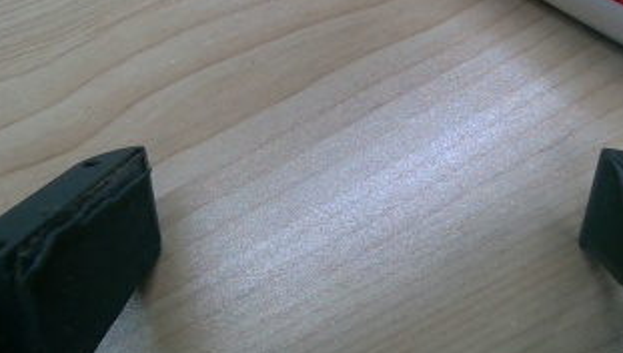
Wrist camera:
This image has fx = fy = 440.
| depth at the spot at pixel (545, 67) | 4.5 inches |
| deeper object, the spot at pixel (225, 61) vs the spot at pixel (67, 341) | the spot at pixel (225, 61) |
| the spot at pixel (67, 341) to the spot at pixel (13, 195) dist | 2.3 inches |
